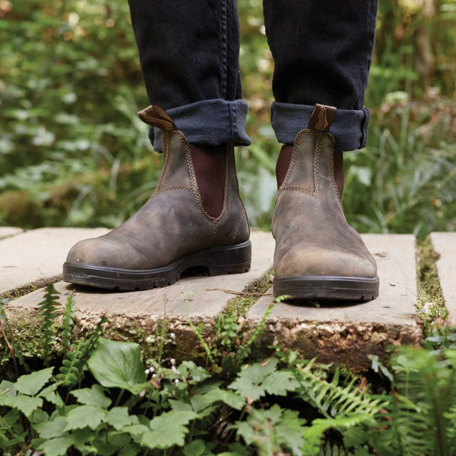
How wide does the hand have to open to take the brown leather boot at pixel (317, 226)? Probably around 9.0 centimetres.
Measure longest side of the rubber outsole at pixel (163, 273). I make the rubber outsole at pixel (163, 273) about 24.4 centimetres.
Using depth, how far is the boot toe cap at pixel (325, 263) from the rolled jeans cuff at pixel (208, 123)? They're about 27.4 centimetres apart.
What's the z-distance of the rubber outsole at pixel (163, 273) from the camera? The camera is 97.3 centimetres from the rubber outsole at pixel (163, 273).
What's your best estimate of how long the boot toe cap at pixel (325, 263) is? Roughly 11.3 centimetres.
